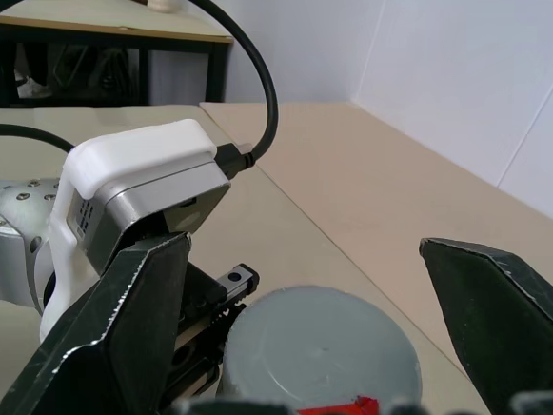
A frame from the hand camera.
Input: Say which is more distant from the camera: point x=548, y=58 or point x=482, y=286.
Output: point x=548, y=58
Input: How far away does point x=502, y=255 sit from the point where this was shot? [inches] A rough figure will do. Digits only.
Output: 3
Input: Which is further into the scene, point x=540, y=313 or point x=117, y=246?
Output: point x=117, y=246
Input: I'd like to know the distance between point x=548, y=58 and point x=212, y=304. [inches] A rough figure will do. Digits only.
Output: 26
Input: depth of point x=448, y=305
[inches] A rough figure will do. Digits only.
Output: 4
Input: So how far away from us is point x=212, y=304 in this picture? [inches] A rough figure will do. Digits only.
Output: 6
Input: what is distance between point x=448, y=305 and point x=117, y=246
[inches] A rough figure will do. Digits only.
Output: 4
